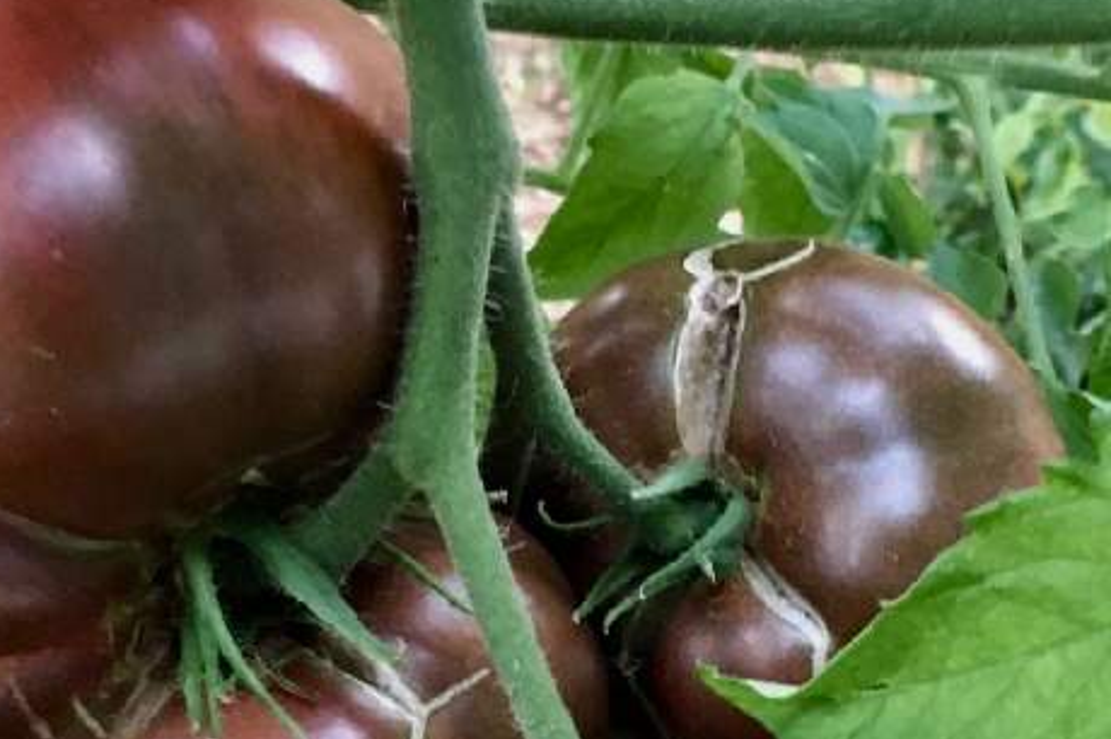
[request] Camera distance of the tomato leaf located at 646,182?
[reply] 537 mm.
